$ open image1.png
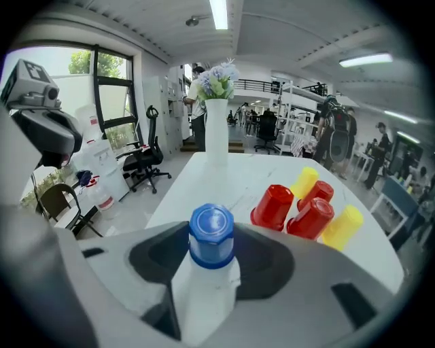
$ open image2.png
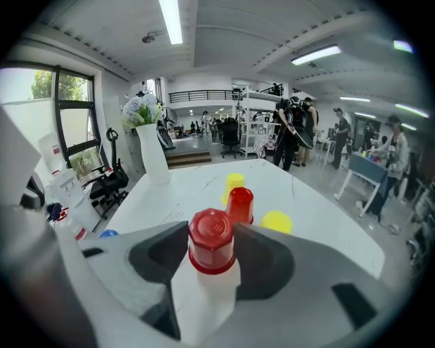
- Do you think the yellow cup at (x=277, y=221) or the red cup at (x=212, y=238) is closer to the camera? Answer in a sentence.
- The red cup sits closer.
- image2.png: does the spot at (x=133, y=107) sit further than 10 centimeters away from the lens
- Yes.
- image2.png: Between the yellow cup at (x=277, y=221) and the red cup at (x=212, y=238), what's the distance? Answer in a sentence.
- That's roughly 11.2 centimeters.
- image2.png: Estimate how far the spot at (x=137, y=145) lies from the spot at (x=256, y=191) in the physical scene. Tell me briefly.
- approx 272.6 centimeters
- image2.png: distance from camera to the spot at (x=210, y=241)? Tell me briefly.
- About 8.7 centimeters.
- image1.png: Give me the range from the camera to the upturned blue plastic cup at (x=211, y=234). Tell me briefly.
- Close to 9.3 centimeters.
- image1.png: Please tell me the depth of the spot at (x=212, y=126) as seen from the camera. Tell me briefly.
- Maybe 33.5 centimeters.
